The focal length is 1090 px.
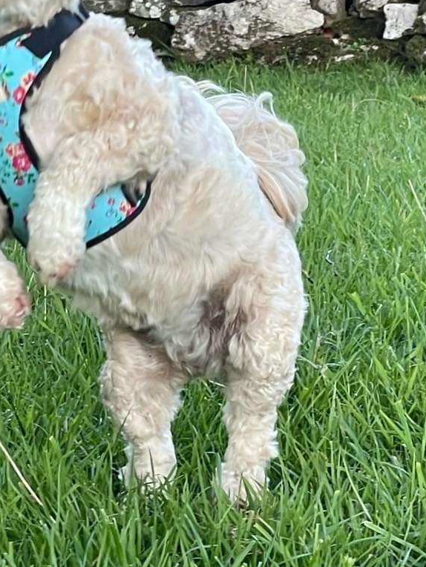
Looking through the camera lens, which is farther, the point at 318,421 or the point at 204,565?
the point at 318,421

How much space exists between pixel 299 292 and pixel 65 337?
3.65ft

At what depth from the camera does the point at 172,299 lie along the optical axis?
265cm

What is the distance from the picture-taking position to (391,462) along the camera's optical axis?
2.73 metres

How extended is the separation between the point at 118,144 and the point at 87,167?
3.9 inches

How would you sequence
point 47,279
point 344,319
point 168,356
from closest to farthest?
1. point 47,279
2. point 168,356
3. point 344,319

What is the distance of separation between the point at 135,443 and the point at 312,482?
0.46 meters

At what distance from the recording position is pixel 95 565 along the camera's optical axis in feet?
7.68

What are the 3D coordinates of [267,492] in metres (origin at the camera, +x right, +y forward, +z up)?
(0.13, 2.59, -0.48)

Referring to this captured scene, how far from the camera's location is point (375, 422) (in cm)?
285

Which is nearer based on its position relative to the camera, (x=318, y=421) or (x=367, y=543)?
(x=367, y=543)

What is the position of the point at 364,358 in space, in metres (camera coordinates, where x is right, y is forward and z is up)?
(0.46, 3.34, -0.23)

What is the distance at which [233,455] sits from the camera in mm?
2716

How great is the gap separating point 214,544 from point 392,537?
383 mm

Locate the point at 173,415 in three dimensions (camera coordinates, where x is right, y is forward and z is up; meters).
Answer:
(-0.10, 2.92, -0.35)

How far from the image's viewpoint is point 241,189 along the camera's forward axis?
2713 millimetres

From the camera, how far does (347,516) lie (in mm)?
2578

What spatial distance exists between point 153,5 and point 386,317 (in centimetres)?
664

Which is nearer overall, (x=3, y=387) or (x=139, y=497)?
(x=139, y=497)

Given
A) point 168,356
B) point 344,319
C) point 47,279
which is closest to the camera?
point 47,279

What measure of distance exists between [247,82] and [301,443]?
5.69 metres

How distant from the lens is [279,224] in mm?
2862

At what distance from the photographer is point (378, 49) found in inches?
354
